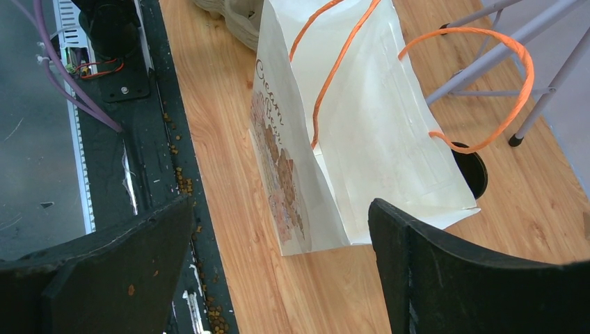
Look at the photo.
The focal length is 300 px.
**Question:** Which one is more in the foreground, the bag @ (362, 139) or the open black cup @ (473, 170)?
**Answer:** bag

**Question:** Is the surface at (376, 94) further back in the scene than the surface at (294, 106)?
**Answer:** yes

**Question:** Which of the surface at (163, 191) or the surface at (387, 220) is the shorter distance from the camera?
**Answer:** surface at (387, 220)

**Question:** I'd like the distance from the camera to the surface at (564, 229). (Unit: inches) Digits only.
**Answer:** 21.9

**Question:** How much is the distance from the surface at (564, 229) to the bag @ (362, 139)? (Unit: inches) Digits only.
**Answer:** 19.4

